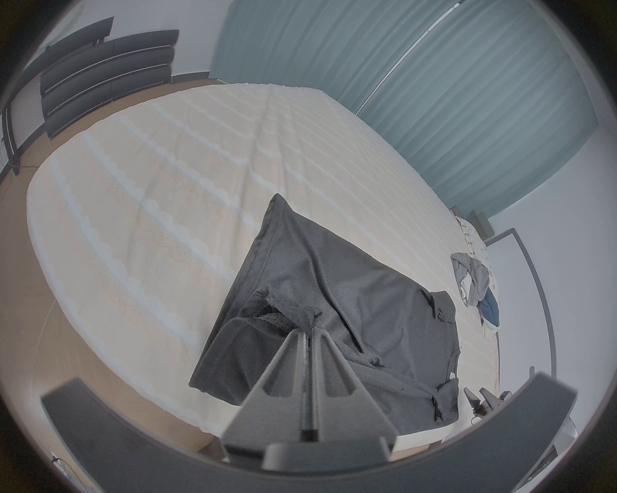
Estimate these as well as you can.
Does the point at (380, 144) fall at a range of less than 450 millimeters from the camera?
No.

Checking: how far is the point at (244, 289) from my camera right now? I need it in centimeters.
17.0 centimeters from the camera.

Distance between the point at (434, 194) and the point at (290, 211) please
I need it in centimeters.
They're about 128.5 centimeters apart.

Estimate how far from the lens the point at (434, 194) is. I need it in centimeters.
101.4 centimeters, roughly.

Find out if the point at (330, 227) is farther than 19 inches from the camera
No.

